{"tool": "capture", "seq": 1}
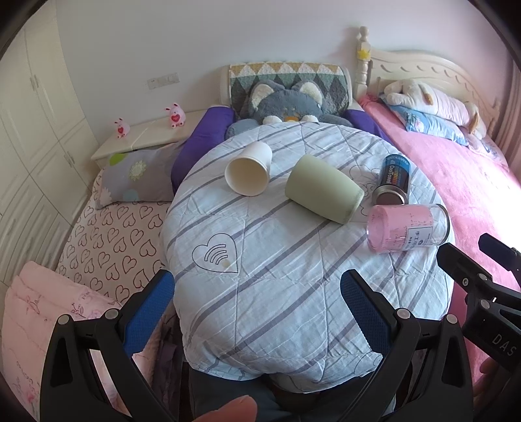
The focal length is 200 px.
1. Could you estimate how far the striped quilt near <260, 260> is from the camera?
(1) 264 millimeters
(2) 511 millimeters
1
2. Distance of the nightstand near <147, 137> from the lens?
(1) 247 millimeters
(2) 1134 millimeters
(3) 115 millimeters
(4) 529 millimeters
2
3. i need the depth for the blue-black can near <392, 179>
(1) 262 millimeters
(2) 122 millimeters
1
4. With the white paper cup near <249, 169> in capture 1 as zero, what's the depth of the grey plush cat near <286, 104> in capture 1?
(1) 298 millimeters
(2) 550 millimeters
2
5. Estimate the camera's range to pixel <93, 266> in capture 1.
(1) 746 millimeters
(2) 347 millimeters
1
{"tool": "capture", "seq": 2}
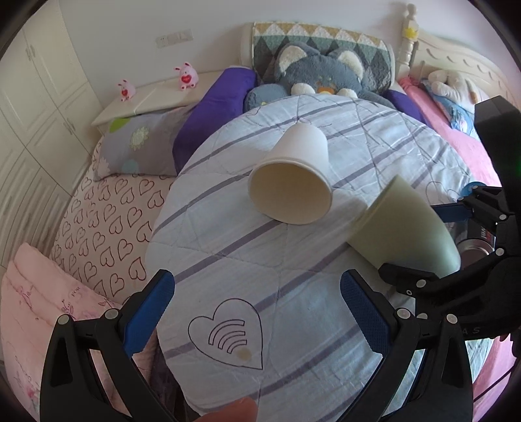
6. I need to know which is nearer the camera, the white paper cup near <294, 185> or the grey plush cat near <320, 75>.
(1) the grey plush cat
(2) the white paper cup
2
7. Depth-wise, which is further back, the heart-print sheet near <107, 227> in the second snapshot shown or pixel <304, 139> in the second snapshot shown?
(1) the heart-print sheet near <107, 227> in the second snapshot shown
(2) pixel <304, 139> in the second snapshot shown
1
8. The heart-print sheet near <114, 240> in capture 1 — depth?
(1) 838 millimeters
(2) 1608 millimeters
1
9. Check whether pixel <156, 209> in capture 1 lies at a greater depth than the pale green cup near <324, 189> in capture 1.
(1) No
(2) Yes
2
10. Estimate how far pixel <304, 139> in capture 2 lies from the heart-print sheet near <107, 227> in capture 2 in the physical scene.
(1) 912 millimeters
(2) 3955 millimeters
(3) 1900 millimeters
1
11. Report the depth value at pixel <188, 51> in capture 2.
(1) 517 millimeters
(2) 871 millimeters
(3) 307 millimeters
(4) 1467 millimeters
2
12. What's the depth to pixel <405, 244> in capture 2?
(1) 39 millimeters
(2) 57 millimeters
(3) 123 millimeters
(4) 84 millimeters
3
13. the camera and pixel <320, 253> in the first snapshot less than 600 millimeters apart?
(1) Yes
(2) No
1
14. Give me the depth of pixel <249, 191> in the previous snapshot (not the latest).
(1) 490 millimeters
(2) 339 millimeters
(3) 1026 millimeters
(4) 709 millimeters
2
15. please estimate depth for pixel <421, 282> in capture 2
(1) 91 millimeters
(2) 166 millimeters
1
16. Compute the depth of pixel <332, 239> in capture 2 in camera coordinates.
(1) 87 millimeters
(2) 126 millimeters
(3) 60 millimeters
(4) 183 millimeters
4
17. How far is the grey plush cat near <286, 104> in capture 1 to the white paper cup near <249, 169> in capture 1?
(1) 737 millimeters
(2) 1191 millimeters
1
